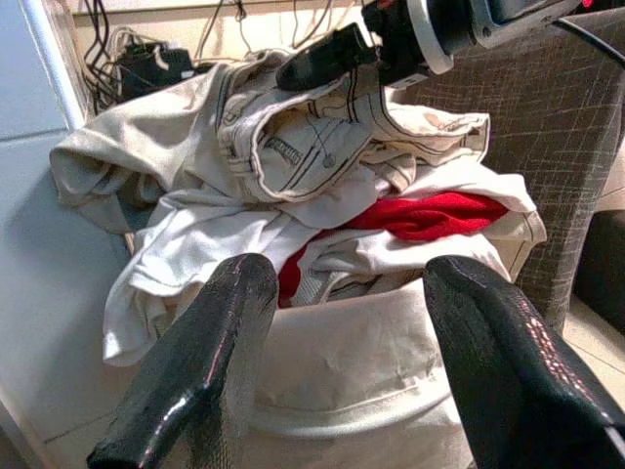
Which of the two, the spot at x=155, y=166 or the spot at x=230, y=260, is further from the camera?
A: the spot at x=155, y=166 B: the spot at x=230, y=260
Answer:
A
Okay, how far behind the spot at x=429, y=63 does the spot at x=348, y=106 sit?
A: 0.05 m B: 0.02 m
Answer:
A
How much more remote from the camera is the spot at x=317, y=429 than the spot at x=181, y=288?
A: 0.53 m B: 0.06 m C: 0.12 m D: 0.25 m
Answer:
B
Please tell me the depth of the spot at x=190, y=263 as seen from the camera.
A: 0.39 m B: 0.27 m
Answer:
B
